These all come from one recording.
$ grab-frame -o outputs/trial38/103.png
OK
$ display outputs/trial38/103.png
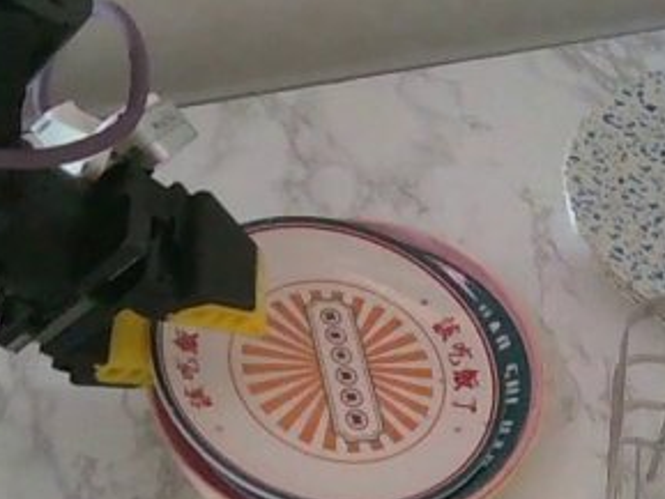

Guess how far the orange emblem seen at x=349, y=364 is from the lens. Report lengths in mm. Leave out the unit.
476

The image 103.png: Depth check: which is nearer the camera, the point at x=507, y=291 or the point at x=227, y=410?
point at x=227, y=410

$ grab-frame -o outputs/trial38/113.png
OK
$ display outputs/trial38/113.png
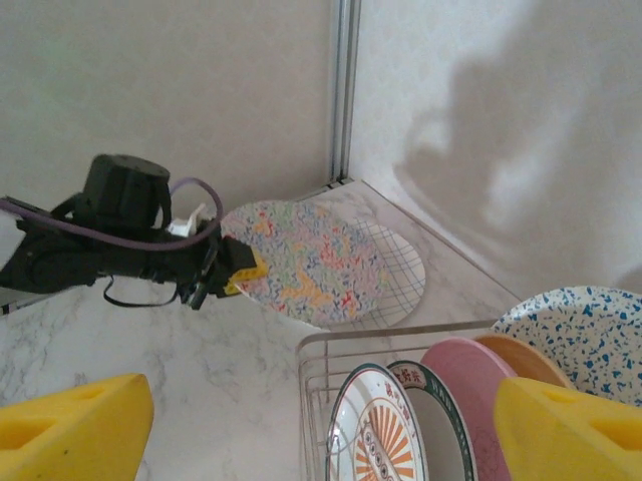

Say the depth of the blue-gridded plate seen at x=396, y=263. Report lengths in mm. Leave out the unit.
663

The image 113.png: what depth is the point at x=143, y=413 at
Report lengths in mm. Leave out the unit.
91

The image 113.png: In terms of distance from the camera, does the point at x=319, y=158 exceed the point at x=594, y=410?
yes

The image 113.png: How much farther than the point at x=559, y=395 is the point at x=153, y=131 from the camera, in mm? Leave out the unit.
541

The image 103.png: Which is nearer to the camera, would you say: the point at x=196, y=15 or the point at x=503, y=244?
point at x=503, y=244

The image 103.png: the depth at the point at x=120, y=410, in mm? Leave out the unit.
483

